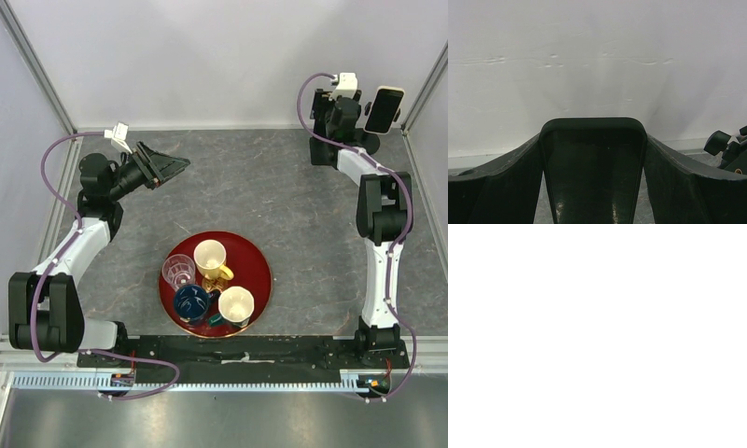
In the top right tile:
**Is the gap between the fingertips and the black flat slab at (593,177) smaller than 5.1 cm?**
yes

